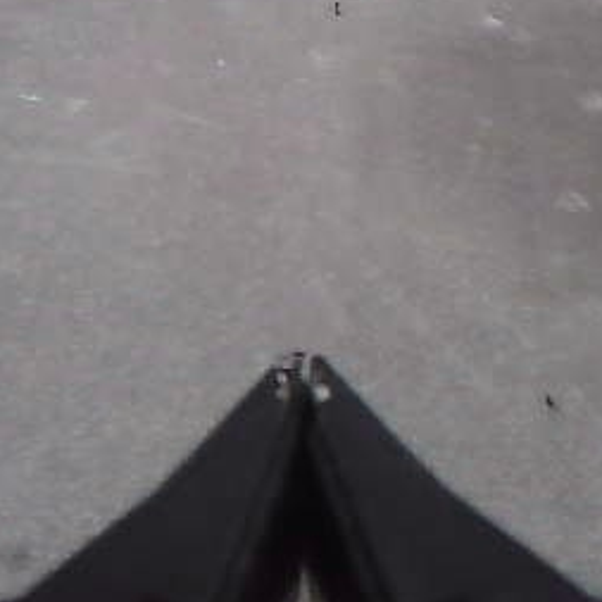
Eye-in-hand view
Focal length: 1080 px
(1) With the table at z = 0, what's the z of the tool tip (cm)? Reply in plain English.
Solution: The drop is 11.3 cm.
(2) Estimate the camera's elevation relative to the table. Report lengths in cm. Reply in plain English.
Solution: It's 20.6 cm up.
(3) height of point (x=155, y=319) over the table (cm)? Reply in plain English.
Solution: It's 0.0 cm up.
